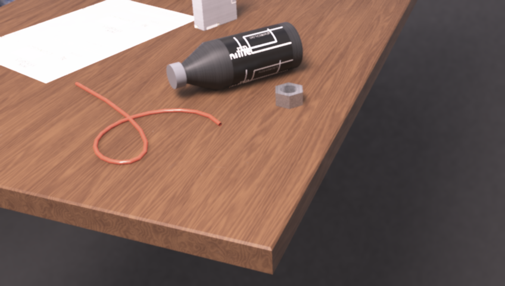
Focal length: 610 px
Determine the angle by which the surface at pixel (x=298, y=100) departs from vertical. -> 0°.
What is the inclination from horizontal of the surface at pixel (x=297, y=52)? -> 87°.
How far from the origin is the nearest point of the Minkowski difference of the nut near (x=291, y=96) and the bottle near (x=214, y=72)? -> 4.0 centimetres.
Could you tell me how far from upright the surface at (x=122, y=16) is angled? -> 90°.
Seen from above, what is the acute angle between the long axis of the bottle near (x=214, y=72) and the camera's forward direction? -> 61°.
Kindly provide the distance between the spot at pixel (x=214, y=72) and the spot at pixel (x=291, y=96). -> 9.8 centimetres.
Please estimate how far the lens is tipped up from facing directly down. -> 59°.
